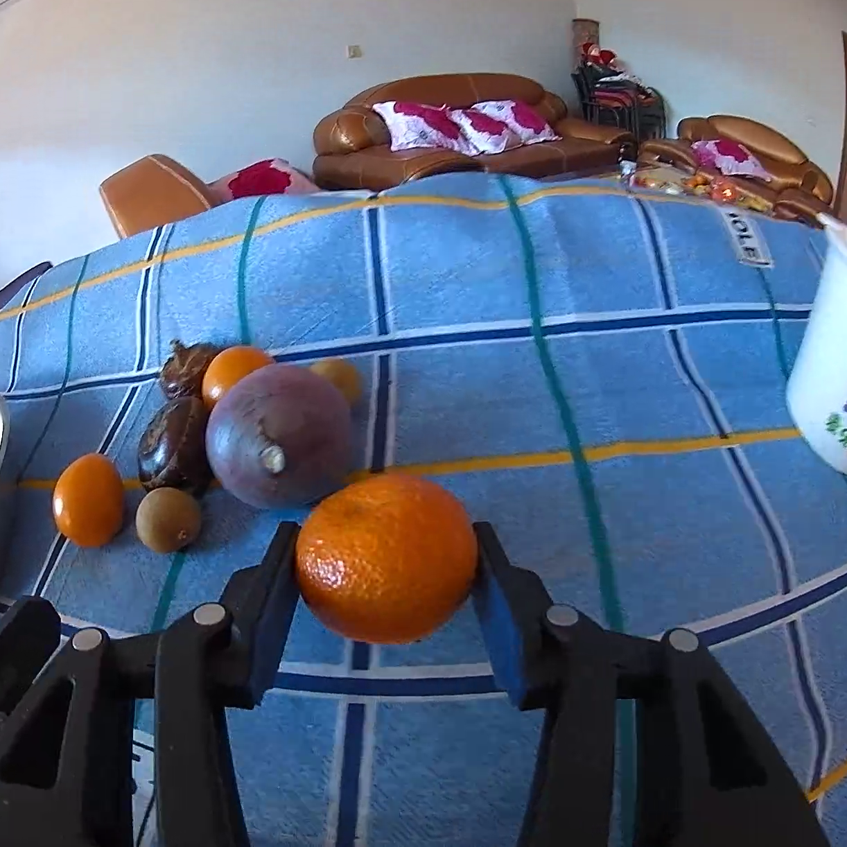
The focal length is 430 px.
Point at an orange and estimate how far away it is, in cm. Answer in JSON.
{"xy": [386, 554], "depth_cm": 9.0}
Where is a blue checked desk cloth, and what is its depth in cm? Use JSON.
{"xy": [737, 538], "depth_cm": 11.3}
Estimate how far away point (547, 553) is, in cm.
12.9
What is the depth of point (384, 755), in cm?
9.4
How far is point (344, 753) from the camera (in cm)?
9.5
